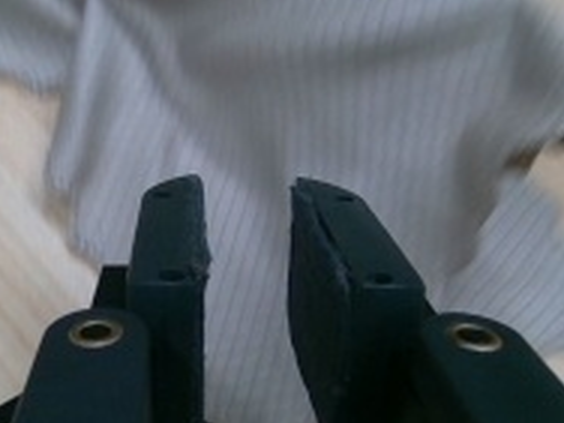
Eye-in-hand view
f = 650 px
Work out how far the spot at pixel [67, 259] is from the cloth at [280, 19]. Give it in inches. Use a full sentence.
Measured point to point, the spot at pixel [67, 259] and the cloth at [280, 19] are 3.0in apart.
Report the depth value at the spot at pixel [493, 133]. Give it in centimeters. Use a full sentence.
In this image, the depth of the spot at pixel [493, 133] is roughly 14.5cm.
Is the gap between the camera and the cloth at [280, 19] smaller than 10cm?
no
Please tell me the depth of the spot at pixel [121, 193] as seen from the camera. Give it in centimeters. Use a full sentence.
The range from the camera to the spot at pixel [121, 193] is 13.9cm.
